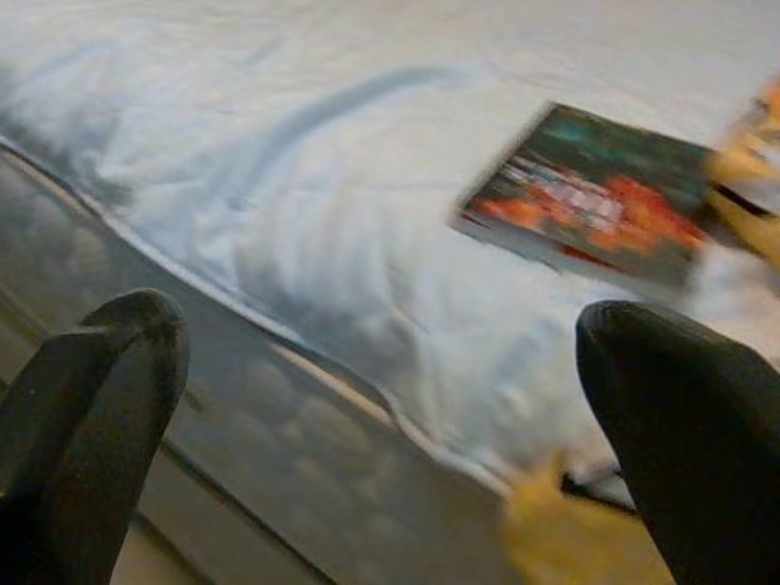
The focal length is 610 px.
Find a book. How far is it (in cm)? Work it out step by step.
Pixel: (588, 192)
Edge pixels: (494, 166), (702, 228)
Span in the image = sqrt((702 - 494)^2 + (228 - 166)^2) = 217 px
Real span ≈ 13.6 cm
Depth = focal length * real span / span in the image = 610 * 13.6 / 217 = 38.2 cm
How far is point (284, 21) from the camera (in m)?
0.677
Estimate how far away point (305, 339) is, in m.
0.401
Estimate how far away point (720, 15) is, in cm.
81.2
